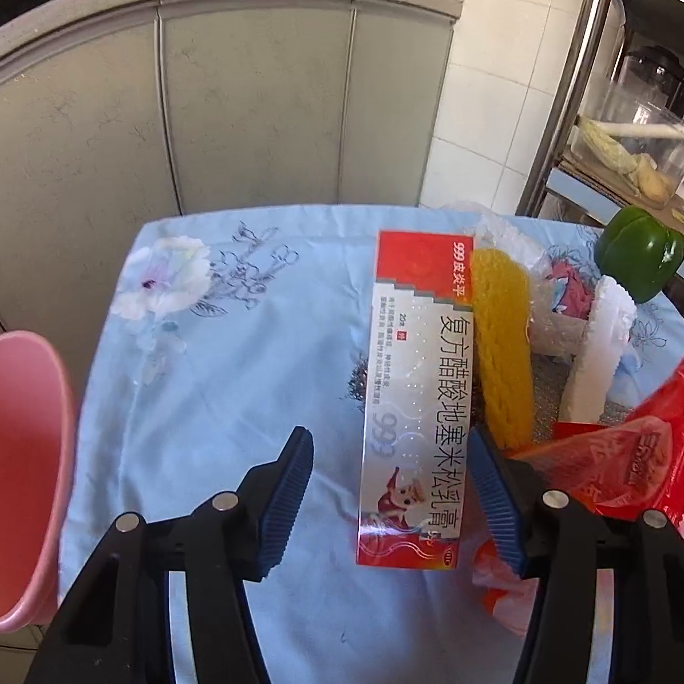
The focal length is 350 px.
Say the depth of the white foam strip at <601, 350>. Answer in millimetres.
178 millimetres
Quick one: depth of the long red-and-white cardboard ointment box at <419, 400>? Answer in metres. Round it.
0.13 metres
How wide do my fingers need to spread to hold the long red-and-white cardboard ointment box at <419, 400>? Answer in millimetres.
38 millimetres
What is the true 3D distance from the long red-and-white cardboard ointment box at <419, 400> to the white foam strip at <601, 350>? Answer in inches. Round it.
5 inches
